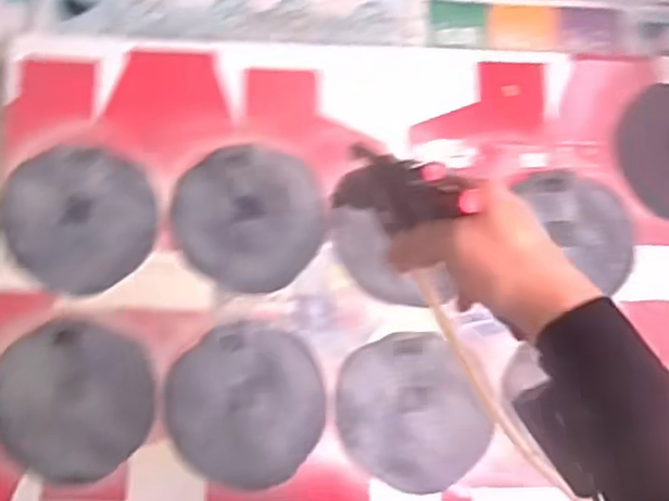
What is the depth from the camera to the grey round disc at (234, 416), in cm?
70.3
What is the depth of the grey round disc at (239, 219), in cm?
74.9
